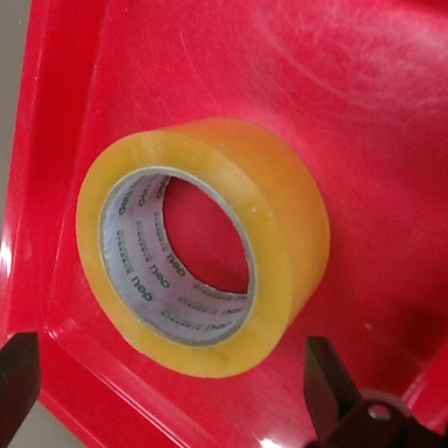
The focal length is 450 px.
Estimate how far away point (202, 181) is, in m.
0.173
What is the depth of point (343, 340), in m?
0.213
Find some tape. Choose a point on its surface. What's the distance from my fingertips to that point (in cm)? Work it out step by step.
Where the fingertips would meet: pixel (176, 345), depth ~ 16.4 cm
Tape: pixel (198, 330), depth ~ 20.7 cm
Ahead = object depth - fingertip depth = 20.7 - 16.4 = 4.3 cm
Right of the fingertips ~ 0.8 cm
Down from the fingertips ~ 0.9 cm
Total distance = sqrt(ahead**2 + right**2 + down**2) = sqrt(4.3**2 + 0.8**2 + 0.9**2) = 4.5 cm
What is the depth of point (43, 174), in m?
0.270
